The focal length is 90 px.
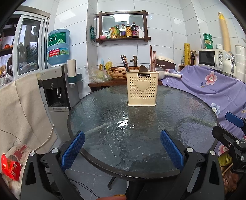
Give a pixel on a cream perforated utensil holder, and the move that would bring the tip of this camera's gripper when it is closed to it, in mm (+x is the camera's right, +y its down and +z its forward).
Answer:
[141, 89], offset (80, -96, 264)

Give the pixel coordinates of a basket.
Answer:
(118,72)

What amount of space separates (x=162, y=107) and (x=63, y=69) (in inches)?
33.10

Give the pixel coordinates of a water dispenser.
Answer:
(55,86)

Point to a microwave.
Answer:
[210, 57]

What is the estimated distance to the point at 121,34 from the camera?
3.380 feet

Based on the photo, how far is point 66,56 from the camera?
0.764 metres

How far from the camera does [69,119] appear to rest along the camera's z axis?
1.132 feet

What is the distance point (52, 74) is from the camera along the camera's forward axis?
2.203 ft

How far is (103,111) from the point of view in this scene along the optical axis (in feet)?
1.321

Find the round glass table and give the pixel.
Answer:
(107, 116)

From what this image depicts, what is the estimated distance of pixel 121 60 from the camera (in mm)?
1266

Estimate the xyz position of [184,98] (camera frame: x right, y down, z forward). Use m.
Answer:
(0.380, -0.030, 0.494)

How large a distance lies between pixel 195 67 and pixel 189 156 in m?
1.272

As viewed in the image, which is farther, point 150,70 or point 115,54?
point 115,54

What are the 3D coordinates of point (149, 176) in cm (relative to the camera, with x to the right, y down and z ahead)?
(5.0, 14.0, 13.5)

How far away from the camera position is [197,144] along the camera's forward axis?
0.626ft

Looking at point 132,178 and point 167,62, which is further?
point 167,62

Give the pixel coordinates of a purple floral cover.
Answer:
[211,86]

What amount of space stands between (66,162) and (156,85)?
39.7 centimetres

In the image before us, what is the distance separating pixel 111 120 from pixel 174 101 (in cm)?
36.1

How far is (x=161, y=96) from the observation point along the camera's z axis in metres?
0.539

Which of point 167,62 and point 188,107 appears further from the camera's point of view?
point 167,62
